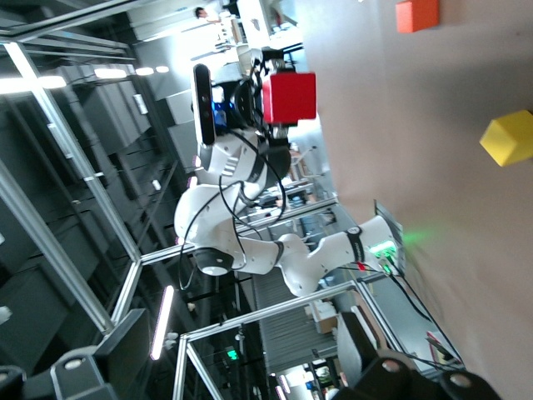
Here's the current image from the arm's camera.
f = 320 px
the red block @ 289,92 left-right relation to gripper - right
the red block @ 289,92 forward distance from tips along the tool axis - 20.2 cm
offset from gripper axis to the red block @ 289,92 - 3.5 cm right; 15.5 cm up
